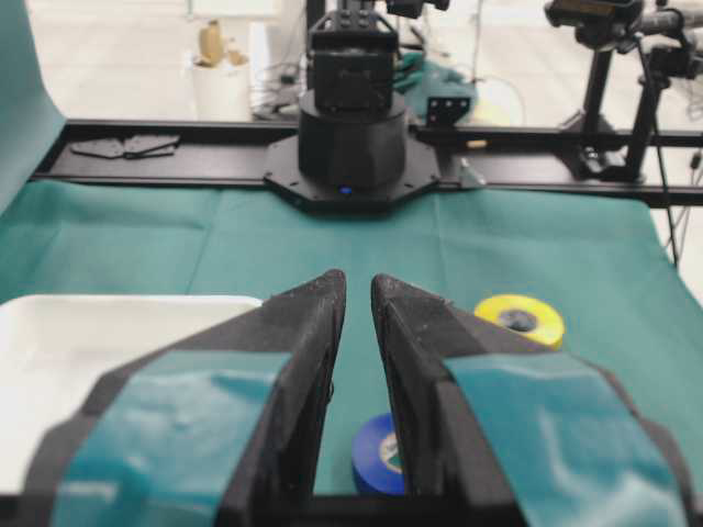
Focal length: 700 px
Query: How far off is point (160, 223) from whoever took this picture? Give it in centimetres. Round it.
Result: Point (160, 223) lies at roughly 77 cm from the camera.
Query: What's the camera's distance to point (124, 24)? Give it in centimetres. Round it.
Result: The depth of point (124, 24) is 424 cm.
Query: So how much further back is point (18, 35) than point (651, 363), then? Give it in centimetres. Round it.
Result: From the viewpoint, point (18, 35) is farther than point (651, 363) by approximately 26 cm.
